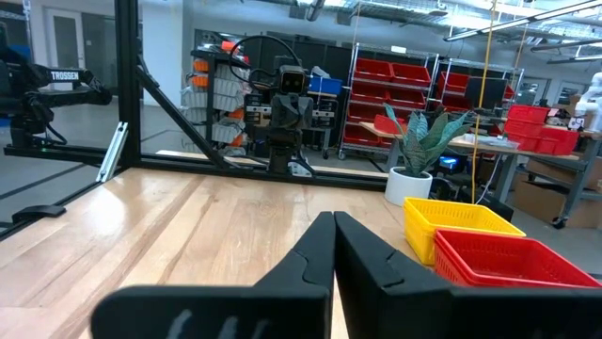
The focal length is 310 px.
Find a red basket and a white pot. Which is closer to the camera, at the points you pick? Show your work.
Red basket: at (482, 260), depth: about 43.0 cm
White pot: at (404, 186), depth: about 68.5 cm
Depths: 43.0 < 68.5
Answer: red basket
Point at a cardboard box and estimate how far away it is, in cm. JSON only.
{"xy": [540, 198], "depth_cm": 312.1}
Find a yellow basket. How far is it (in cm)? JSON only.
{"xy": [434, 211], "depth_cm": 54.0}
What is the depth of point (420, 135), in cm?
67.3
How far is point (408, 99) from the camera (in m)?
4.286
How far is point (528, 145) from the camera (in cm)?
241.0
